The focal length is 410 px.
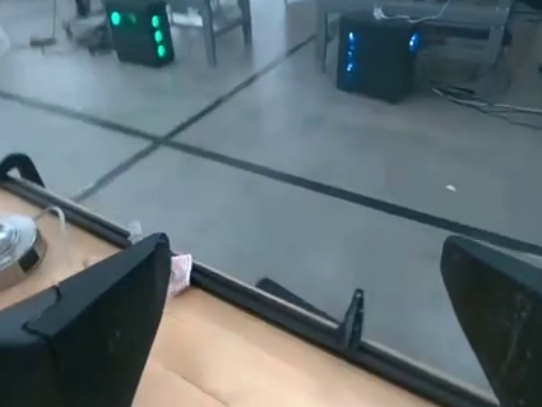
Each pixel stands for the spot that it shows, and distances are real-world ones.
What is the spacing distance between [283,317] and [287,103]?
97.18 inches

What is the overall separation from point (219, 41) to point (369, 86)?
5.605 ft

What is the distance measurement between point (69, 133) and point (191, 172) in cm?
109.3

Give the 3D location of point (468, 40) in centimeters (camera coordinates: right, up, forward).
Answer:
(145.9, 120.6, 302.6)

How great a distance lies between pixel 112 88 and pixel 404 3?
2204 millimetres

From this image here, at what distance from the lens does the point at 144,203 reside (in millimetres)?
2004

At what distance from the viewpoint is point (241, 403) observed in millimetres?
399

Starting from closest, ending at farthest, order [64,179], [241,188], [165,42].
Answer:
[241,188], [64,179], [165,42]

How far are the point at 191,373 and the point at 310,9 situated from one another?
185.02 inches

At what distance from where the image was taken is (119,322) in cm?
8.4

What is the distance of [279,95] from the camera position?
2.914m

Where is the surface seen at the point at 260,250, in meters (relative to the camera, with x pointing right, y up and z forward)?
(-0.043, -0.195, 1.719)

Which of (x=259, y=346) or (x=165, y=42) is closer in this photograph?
(x=259, y=346)

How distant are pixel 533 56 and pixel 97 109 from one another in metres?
3.314

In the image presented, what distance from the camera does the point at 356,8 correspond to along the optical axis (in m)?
2.744

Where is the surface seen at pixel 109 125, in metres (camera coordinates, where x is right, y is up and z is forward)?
(-1.088, 0.523, 2.745)

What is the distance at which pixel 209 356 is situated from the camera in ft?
1.445

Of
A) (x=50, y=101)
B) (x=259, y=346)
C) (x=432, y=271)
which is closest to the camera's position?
(x=259, y=346)

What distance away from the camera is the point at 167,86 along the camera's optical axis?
3.158 meters

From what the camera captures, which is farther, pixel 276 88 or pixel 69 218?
pixel 276 88

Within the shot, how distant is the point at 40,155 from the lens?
251.4 cm

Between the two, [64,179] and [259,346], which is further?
[64,179]

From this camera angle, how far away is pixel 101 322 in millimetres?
77
